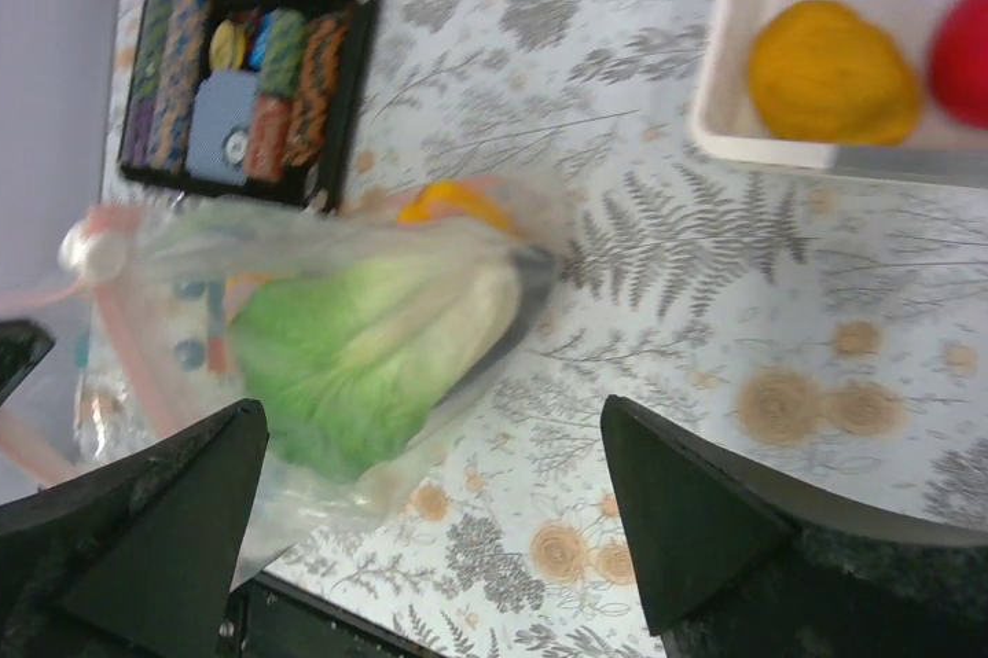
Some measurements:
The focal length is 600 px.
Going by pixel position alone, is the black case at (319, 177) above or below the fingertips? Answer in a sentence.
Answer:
The black case at (319, 177) appears above the fingertips in the picture.
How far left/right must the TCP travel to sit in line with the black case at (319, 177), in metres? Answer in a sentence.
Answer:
With respect to the gripper tips, the lateral displacement of the black case at (319, 177) is 0.096 metres to the left.
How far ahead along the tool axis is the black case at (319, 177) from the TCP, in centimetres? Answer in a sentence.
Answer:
Along the gripper's pointing direction, the black case at (319, 177) lies ahead of the fingertips by 33.5 centimetres.
